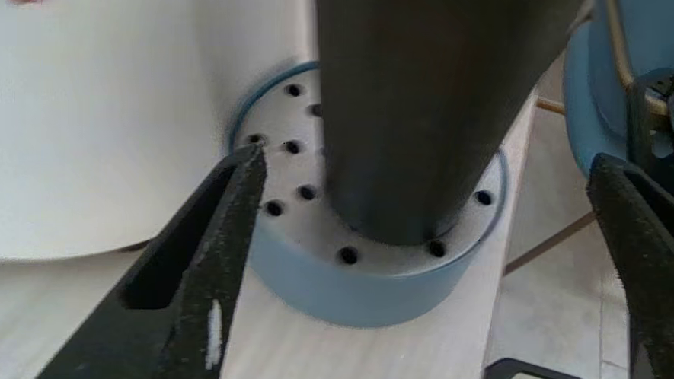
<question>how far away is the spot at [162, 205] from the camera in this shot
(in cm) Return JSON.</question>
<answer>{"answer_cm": 20.9}</answer>
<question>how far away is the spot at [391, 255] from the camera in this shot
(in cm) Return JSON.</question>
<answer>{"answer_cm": 19.1}</answer>
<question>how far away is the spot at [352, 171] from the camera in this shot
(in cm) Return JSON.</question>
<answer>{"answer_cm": 16.4}</answer>
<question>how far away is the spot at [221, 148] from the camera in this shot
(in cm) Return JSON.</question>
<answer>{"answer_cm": 21.0}</answer>
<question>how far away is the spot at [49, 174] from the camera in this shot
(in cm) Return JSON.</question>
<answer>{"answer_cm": 17.2}</answer>
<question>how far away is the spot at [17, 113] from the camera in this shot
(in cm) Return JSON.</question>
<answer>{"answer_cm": 14.9}</answer>
